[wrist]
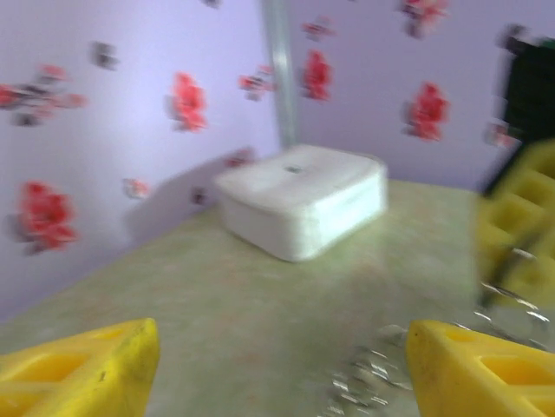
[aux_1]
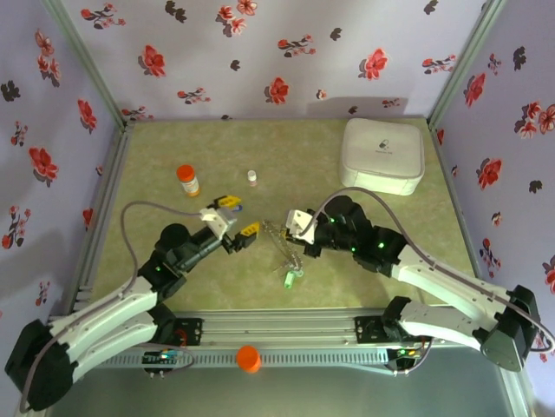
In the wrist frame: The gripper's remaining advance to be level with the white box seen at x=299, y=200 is 37.9 cm.
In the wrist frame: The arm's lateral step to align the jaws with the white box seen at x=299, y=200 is 2.4 cm to the right.
